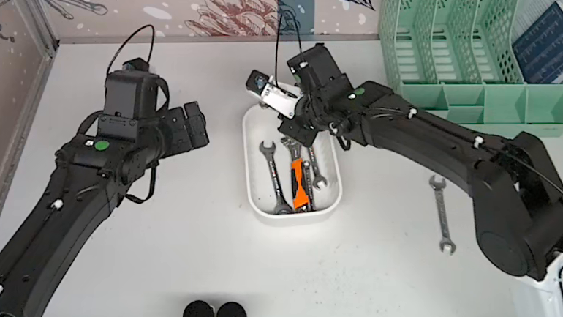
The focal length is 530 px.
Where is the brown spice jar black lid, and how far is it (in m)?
(199, 316), 0.750 m
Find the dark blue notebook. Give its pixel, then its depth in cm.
(551, 43), 104.1 cm
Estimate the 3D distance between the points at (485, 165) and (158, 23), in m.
0.885
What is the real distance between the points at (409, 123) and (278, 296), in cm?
40.1
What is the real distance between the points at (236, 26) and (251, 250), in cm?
54.8
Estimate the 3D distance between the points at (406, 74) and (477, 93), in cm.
17.1
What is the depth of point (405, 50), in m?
1.216
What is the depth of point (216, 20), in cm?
125.0
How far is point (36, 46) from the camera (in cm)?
124.9
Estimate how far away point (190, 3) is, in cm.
122.1
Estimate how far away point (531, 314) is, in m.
0.600
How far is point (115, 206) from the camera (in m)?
0.582
